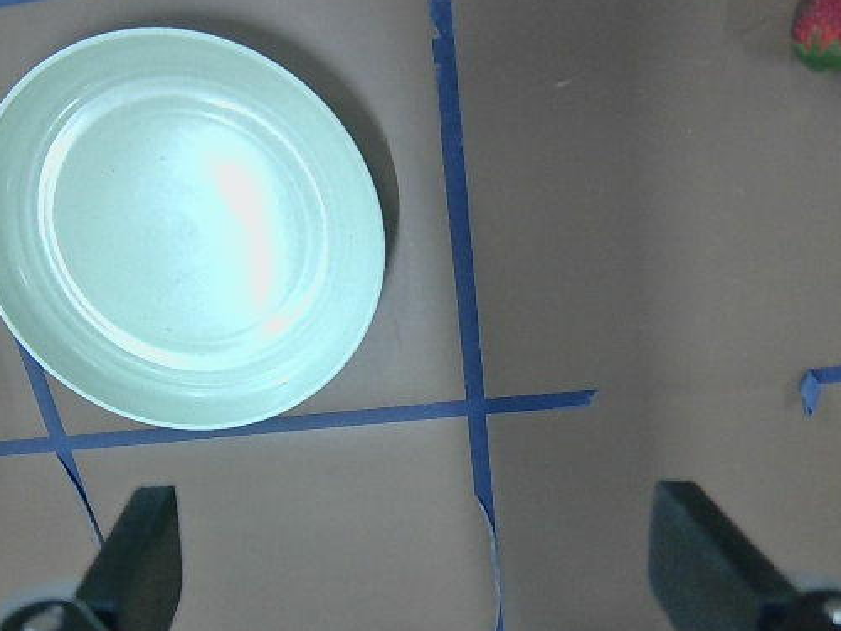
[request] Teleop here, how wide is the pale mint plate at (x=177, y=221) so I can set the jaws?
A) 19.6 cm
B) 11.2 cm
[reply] A
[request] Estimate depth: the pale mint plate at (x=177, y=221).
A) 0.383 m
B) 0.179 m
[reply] A
